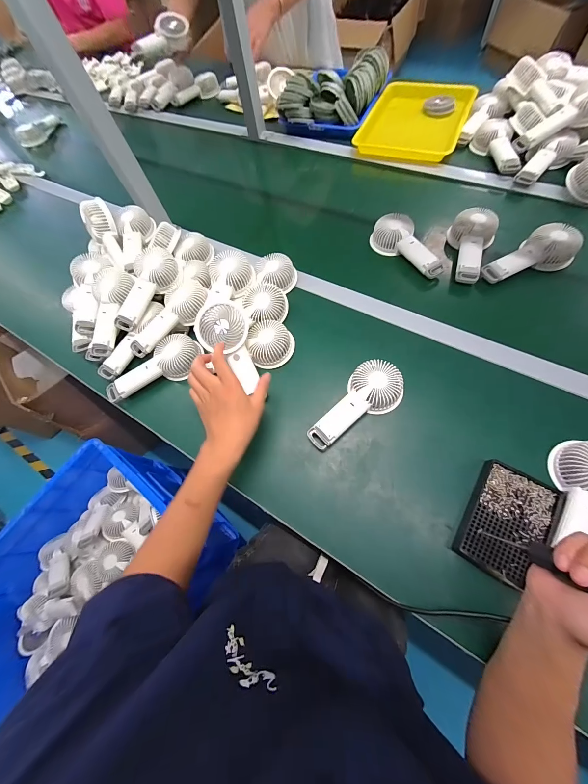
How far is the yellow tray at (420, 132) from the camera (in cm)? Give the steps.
Edges: (352, 144), (477, 89)
Actual size ≈ 36.2 cm
Size in the image = √((477 - 352)² + (144 - 89)²) = 137 px
Focal length ≈ 280 px
Distance from the camera = focal length · actual size / size in the image = 280 · 36.2 / 137 = 74.0 cm
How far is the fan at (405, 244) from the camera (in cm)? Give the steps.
Edges: (370, 234), (443, 270)
Actual size ≈ 17.1 cm
Size in the image = √((443 - 370)² + (270 - 234)²) = 81 px
Distance from the camera = focal length · actual size / size in the image = 280 · 17.1 / 81 = 59.1 cm
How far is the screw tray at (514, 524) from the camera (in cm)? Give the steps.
Edges: (528, 475), (483, 572)
Actual size ≈ 14.3 cm
Size in the image = √((528 - 483)² + (572 - 475)²) = 107 px
Distance from the camera = focal length · actual size / size in the image = 280 · 14.3 / 107 = 37.4 cm
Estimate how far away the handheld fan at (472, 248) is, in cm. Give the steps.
Edges: (485, 208), (456, 282)
Actual size ≈ 15.9 cm
Size in the image = √((485 - 456)² + (282 - 208)²) = 79 px
Distance from the camera = focal length · actual size / size in the image = 280 · 15.9 / 79 = 56.4 cm
